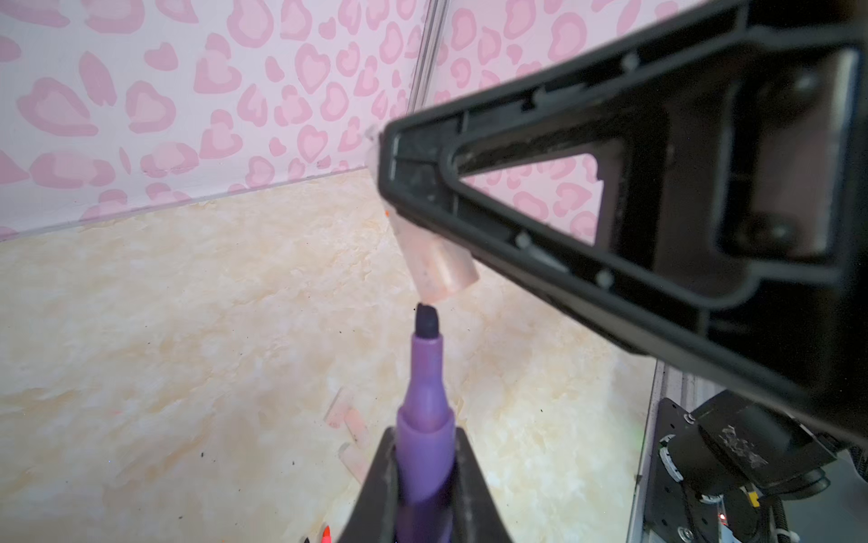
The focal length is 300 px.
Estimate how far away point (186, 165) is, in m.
0.497
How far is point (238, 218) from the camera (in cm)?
50.1
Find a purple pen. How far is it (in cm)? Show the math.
Pixel: (429, 442)
Opposite edges: (397, 423), (455, 423)
Size in the image = 455 - 397 = 58 px
True size: about 1.3 cm
Distance = focal length * true size / size in the image = 300 * 1.3 / 58 = 6.7 cm
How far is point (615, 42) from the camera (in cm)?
5.2
